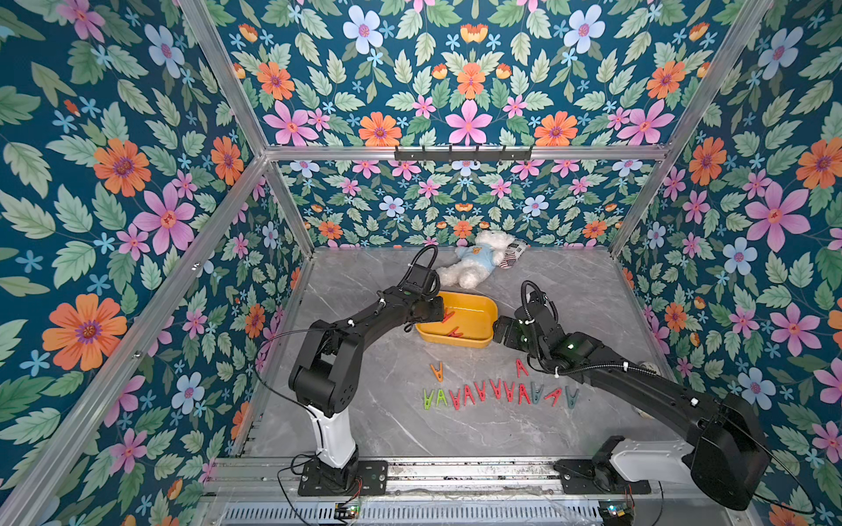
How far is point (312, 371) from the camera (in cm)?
50.3
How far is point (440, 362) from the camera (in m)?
0.930
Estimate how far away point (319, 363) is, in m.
0.516
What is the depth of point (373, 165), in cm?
99.3
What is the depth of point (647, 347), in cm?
97.1
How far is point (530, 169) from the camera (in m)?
1.017
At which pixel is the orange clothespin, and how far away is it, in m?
(438, 371), 0.909 m
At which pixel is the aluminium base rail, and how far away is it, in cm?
(440, 476), 76.7 cm
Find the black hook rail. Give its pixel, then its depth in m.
(424, 156), 0.941 m
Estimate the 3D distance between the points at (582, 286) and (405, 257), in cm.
64.3
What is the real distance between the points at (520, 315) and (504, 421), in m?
0.364
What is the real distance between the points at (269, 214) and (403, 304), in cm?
64.6
